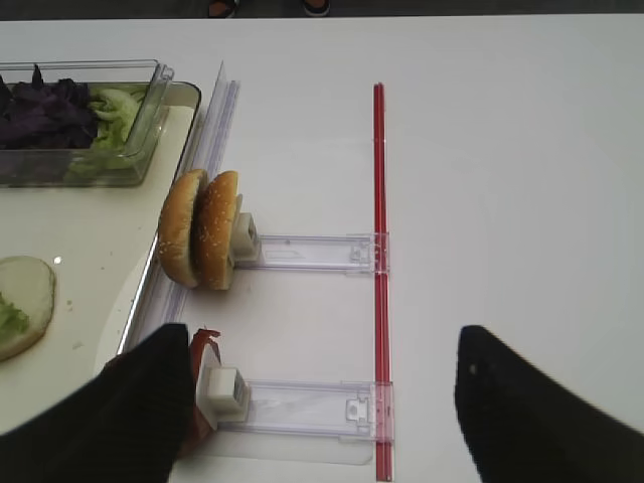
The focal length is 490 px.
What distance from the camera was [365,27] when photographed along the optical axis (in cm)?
62.0

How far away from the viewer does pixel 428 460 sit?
0.316 metres

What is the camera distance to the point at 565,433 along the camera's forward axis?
0.074 m

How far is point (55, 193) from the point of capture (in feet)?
1.537

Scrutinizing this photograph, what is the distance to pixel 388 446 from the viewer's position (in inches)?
12.67

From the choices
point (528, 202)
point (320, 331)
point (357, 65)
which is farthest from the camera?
point (357, 65)

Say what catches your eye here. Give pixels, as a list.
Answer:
- patties (198,422)

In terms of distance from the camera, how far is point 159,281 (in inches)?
15.86

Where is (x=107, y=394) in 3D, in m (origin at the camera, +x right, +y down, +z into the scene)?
(-0.037, 0.029, 0.085)

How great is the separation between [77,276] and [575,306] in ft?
1.303

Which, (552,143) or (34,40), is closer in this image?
(552,143)

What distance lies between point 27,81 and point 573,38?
618mm

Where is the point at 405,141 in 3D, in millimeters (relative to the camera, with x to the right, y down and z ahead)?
(81, -86, 494)

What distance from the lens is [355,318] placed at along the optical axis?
378 millimetres

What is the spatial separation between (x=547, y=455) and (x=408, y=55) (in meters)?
0.560

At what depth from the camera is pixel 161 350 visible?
0.331 ft

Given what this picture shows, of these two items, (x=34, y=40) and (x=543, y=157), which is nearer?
(x=543, y=157)

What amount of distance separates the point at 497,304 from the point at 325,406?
0.153 metres
